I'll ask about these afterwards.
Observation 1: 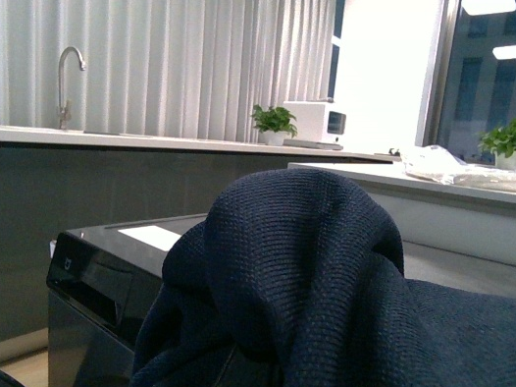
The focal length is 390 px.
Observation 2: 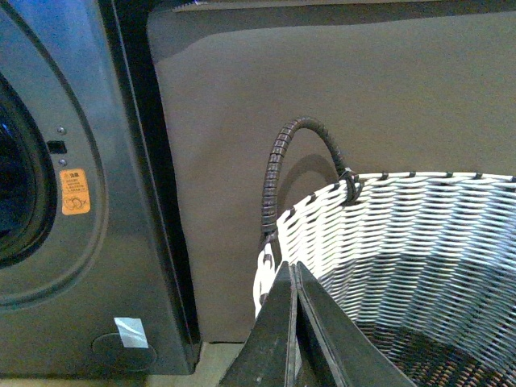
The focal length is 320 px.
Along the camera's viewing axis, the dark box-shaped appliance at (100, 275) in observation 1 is 50.3 cm out.
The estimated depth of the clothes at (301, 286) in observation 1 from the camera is 6.8 cm.
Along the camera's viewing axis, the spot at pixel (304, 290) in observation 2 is 8.3 cm out.
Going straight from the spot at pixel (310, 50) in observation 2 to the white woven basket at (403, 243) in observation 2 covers 26.3 cm.
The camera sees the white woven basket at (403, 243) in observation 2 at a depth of 41.1 cm.
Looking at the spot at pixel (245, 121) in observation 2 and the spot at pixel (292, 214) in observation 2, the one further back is the spot at pixel (245, 121) in observation 2.
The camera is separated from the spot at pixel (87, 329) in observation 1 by 51.7 cm.
